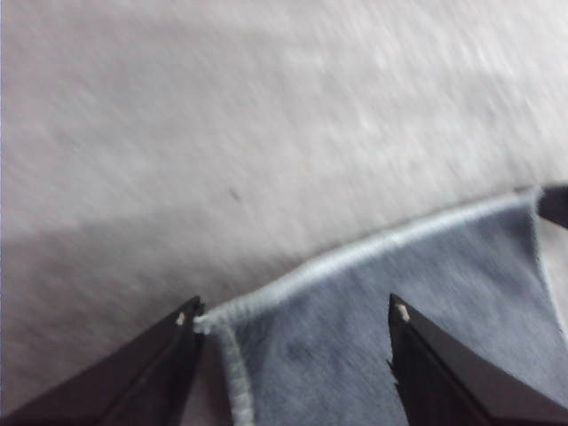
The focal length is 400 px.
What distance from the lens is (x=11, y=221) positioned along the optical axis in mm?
107

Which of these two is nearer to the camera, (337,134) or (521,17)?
(337,134)

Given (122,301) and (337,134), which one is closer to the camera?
(122,301)

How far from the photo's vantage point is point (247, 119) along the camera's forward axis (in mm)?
163

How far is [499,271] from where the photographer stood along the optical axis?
0.24 m

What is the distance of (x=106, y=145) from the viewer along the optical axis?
12.7cm

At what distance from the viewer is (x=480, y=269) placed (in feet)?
0.75

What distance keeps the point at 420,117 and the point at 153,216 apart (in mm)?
171

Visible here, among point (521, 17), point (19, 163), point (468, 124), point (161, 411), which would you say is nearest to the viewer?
point (161, 411)

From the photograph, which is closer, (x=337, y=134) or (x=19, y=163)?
(x=19, y=163)

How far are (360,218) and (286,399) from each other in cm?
8.4

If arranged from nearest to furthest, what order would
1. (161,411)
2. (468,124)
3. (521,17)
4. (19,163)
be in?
(161,411) → (19,163) → (468,124) → (521,17)

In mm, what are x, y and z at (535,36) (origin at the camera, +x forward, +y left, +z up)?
(401, -238, 174)

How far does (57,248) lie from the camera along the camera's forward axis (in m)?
0.11

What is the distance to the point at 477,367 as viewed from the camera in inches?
3.30

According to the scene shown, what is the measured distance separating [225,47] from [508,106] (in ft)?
0.80

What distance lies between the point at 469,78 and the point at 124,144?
250 mm

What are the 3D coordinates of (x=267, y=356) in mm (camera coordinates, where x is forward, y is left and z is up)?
(138, 10, -49)

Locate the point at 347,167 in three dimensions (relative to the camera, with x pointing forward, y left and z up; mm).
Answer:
(189, -24, 21)

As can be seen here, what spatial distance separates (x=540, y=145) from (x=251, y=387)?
0.31m

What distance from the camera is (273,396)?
0.14 metres

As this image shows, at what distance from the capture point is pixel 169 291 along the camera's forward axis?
0.13m

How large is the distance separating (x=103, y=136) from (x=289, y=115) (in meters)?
0.08
